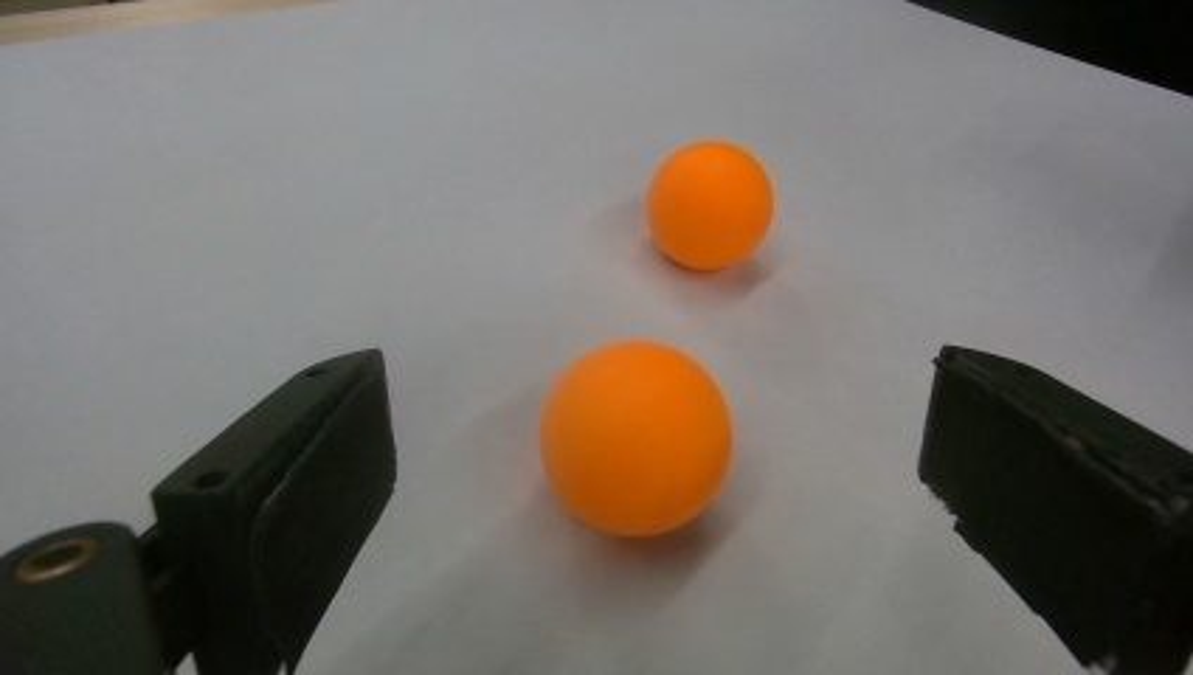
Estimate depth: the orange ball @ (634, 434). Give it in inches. Approximately 4.4 inches.
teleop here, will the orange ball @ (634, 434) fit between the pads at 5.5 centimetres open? Yep.
